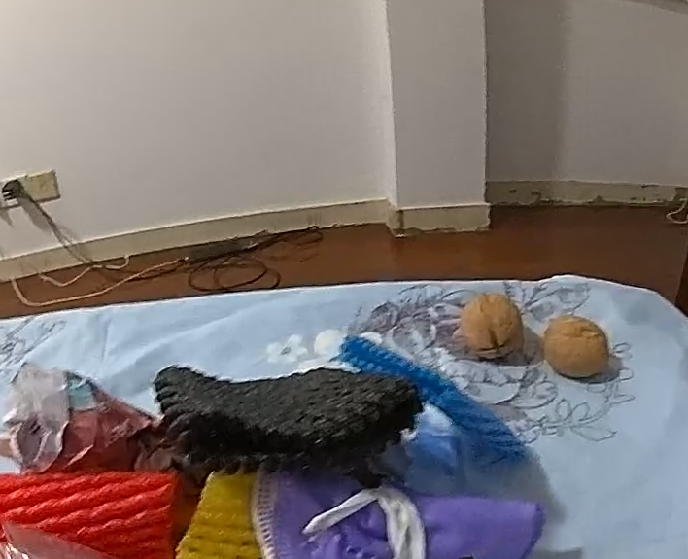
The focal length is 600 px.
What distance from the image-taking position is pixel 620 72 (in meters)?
1.873

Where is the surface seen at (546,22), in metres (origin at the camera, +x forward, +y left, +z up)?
(1.774, -0.667, 0.872)

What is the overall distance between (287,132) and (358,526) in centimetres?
165.2

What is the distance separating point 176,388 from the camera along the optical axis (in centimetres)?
20.6

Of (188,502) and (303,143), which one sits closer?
(188,502)

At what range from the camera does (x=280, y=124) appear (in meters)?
1.724

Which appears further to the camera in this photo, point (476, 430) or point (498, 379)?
point (498, 379)

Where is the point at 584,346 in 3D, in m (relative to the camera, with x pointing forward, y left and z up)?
(0.297, -0.127, -0.030)

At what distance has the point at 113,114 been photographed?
1618 mm

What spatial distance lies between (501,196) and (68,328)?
1.823m

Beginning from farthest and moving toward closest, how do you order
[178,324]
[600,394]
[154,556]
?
1. [178,324]
2. [600,394]
3. [154,556]

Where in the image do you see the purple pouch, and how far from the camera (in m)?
[382,526], 0.174 m

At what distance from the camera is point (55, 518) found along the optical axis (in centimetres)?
16.5

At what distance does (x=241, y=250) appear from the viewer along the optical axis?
5.733ft

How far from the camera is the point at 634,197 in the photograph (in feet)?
6.845

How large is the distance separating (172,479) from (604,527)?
0.173 metres

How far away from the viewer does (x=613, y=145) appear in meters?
1.991

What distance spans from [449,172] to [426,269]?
1.103ft
